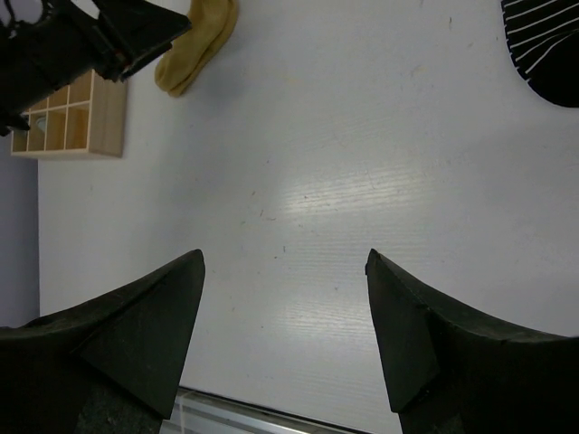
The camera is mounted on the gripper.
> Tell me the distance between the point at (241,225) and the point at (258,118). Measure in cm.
13.1 cm
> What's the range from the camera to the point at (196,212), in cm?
48.2 cm
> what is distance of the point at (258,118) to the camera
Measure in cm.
42.7 cm
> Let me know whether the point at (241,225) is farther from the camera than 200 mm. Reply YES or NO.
YES
